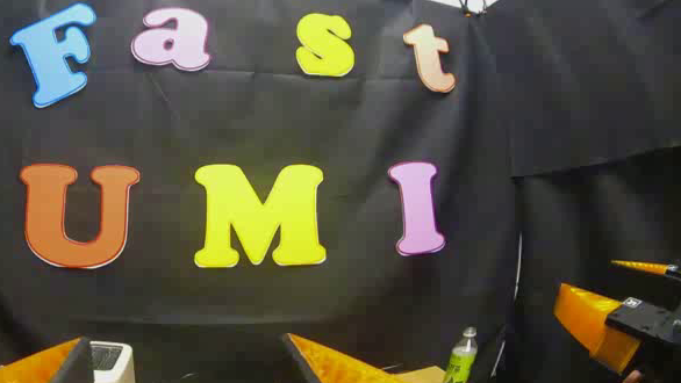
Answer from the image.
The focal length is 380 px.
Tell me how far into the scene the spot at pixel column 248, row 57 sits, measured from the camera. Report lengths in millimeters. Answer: Somewhere near 951 millimeters.
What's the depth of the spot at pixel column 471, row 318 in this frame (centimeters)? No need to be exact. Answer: It's roughly 111 centimeters from the lens.
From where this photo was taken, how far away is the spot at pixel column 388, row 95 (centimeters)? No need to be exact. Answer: Roughly 110 centimeters from the viewpoint.
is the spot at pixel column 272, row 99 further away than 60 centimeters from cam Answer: yes
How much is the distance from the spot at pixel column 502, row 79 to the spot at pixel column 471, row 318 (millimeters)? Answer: Roughly 905 millimeters.
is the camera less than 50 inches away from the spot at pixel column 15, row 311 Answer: yes
